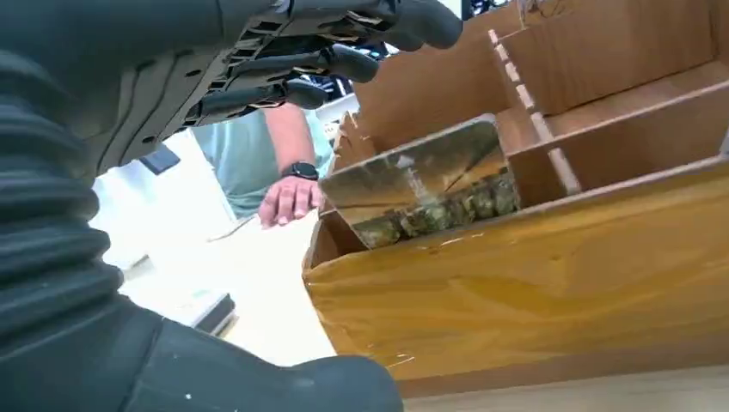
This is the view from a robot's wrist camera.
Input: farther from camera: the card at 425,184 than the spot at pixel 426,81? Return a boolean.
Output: False
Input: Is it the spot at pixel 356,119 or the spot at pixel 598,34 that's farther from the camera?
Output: The spot at pixel 356,119.
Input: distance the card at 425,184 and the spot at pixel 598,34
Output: ~15.6 cm.
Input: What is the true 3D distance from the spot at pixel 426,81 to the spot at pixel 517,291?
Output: ~16.5 cm.
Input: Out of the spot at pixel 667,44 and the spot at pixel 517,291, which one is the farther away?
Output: The spot at pixel 667,44.
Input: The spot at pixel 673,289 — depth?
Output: ~11.0 cm.
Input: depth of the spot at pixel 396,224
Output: ~12.3 cm.
